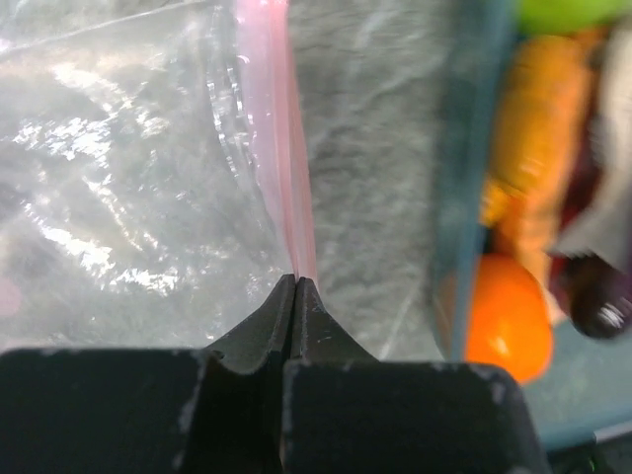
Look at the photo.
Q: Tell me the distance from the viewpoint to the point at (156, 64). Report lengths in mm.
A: About 193 millimetres
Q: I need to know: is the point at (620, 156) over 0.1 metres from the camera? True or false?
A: True
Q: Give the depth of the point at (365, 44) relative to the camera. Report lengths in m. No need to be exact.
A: About 0.22 metres
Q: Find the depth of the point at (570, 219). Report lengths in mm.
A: About 253 millimetres
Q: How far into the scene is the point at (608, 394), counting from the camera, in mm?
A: About 404 millimetres
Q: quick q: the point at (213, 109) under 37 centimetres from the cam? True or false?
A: True
